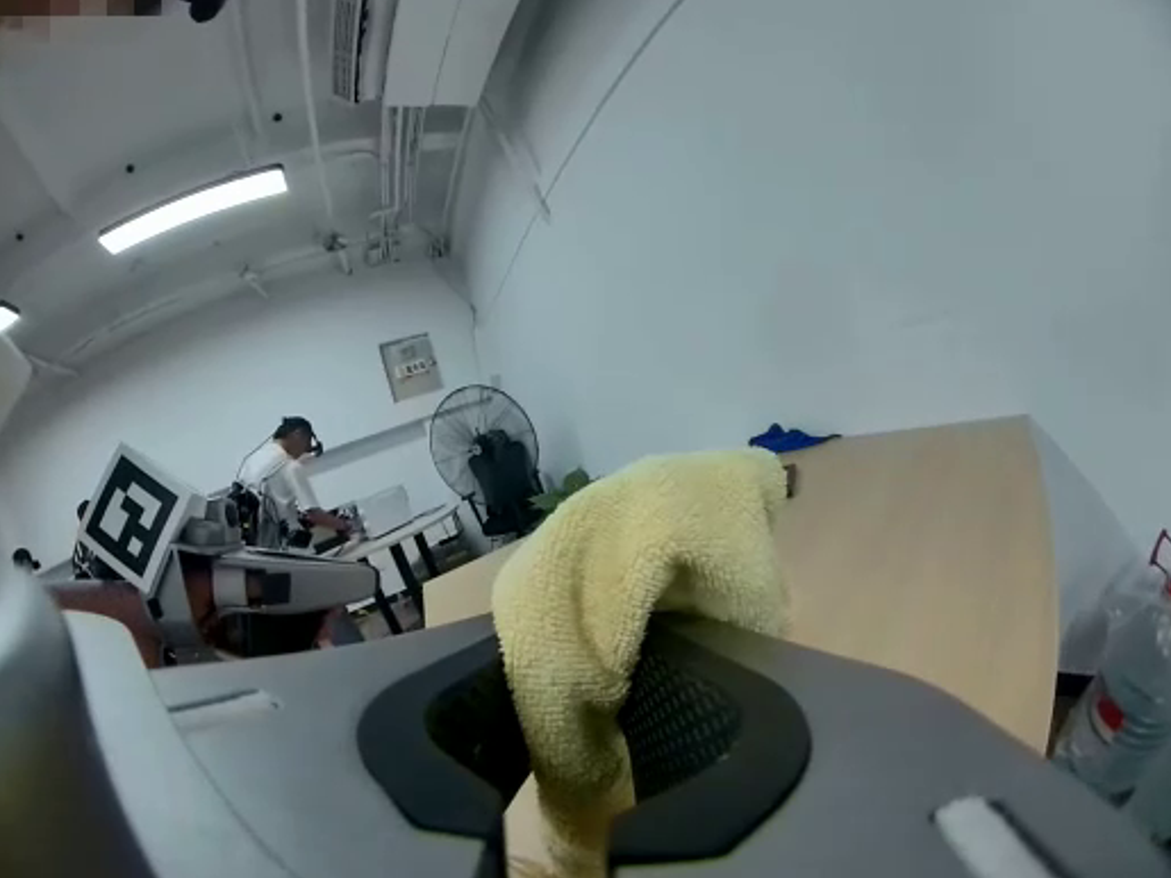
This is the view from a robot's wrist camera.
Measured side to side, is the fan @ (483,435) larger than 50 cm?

Yep

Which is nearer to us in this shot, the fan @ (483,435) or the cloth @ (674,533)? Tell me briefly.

Of the fan @ (483,435) and the cloth @ (674,533), the camera is closer to the cloth.

